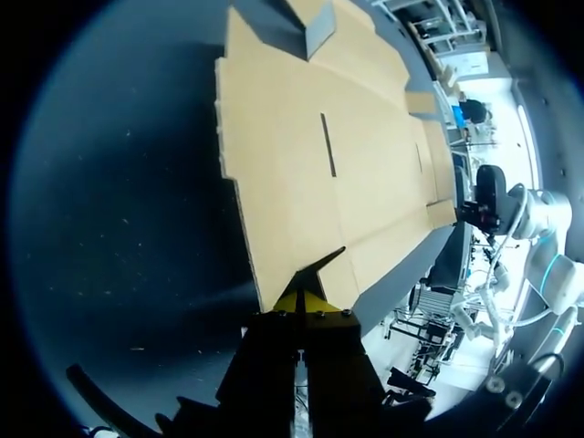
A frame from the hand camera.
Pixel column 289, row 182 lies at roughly 9.4 centimetres from the camera.
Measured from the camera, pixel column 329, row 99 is 11.1 centimetres away.
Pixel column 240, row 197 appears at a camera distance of 8.0 centimetres.
